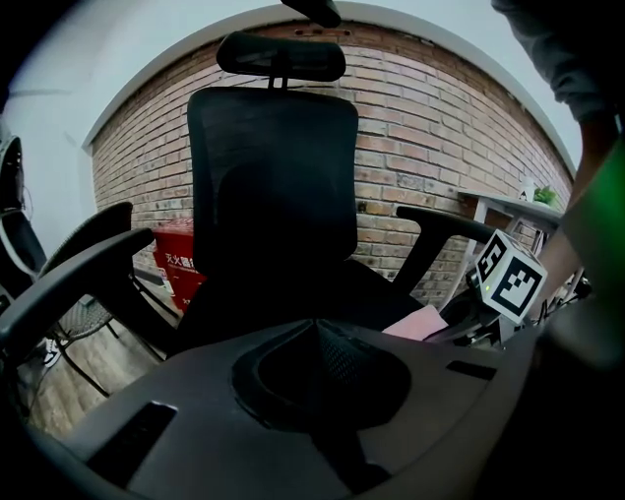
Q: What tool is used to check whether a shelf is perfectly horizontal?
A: A spirit level.
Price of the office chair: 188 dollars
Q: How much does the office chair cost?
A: The office chair costs 188 dollars.
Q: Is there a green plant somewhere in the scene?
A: Yes, there is a small green plant on the right side of the photo.
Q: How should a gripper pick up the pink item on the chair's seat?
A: Pinch it gently by an exposed edge and lift it slowly so it doesn't catch on the chair.
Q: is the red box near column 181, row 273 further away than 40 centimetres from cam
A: Yes
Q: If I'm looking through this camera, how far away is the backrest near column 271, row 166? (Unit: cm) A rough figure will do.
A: 35 centimetres
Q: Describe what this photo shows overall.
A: This is a wide, fisheye view of a room with a black office chair facing the camera in front of a brick wall. A red box with white writing stands behind the chair, and a white cube with black square markings is on the right. Part of a person's arm is visible at the right edge.
